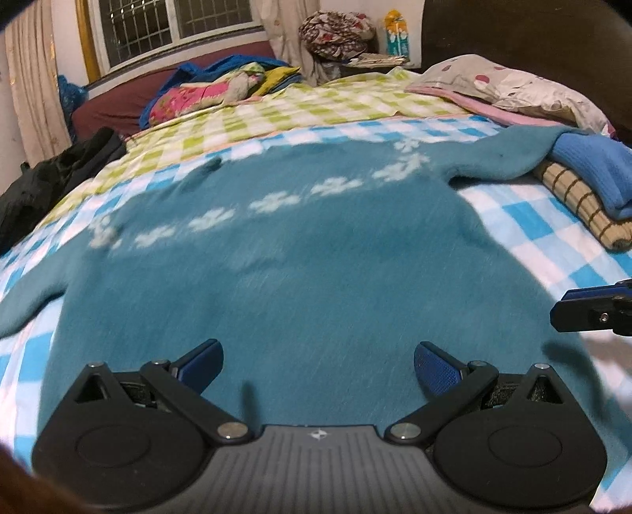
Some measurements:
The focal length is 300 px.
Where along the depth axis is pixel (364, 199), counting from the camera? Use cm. 28.7 centimeters
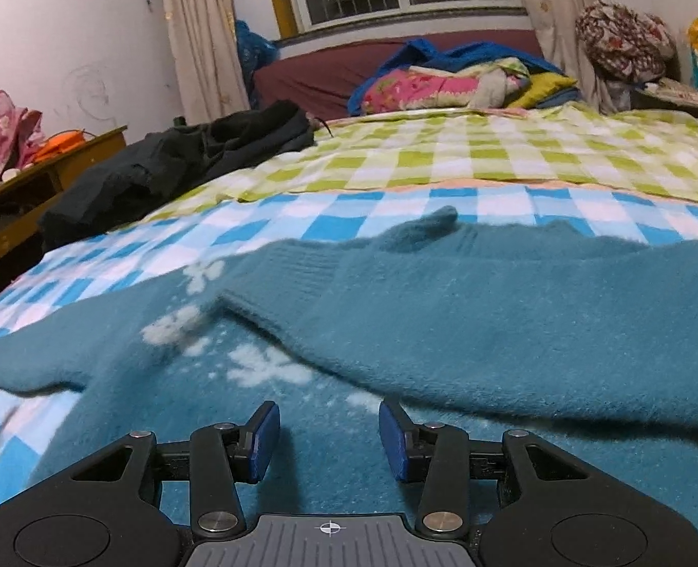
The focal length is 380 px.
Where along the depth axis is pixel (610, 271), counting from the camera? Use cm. 20.8 centimeters
